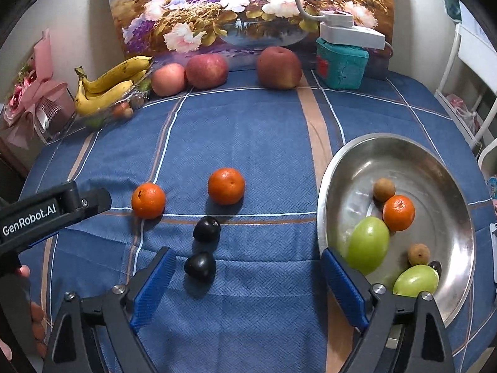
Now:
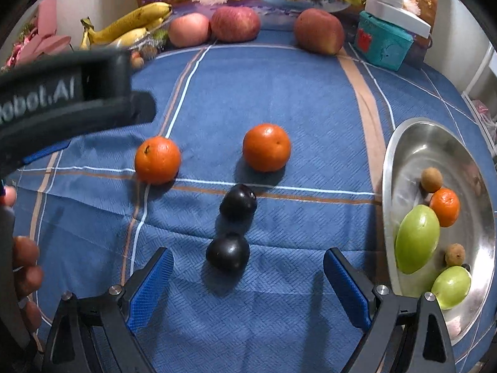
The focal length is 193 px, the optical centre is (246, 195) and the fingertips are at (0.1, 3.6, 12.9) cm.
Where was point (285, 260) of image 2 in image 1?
[244, 270]
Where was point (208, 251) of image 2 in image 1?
[185, 265]
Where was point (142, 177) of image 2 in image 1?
[137, 214]
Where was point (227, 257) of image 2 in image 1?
[198, 268]
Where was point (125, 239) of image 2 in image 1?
[127, 261]
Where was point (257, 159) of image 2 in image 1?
[217, 196]
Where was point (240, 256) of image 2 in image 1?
[208, 267]
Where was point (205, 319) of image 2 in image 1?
[187, 317]
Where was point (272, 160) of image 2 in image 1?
[228, 196]
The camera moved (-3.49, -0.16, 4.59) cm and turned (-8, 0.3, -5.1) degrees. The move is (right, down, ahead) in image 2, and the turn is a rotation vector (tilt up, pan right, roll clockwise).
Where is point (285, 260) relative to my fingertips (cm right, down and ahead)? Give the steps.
In image 1: (244, 270)
Lens distortion: small
Without the rotation = (244, 270) rotated by (8, -0.3, 5.1) degrees = (238, 240)
Parallax in x = 238 - 285 = -47 px
Pixels from centre = 238 - 246 = -8 px
Depth = (focal length * move right - pixels from centre * move ahead) / parallax = (193 * (-3.49) - (-8) * 4.59) / (-47) = (-673.57 - (-36.72)) / (-47) = -636.85 / (-47) = 13.6 cm
Right of the camera ≈ 2.9 cm
Down from the camera ≈ 4.8 cm
Offset = (right, down, depth) - fingertips = (2.9, 4.8, 13.6) - (0.1, 3.6, 12.9) = (2.8, 1.2, 0.7) cm
Would closing now pinch that exact spot? maybe
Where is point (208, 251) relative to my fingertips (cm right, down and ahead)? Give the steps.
In image 1: (185, 265)
Lens distortion: too large to triangulate
Depth by eye ≈ 12.0 cm
Right of the camera ≈ -2.5 cm
Down from the camera ≈ 3.6 cm
Offset = (right, down, depth) - fingertips = (-2.5, 3.6, 12.0) - (0.1, 3.6, 12.9) = (-2.6, 0.0, -0.9) cm
Would closing now pinch that exact spot? maybe
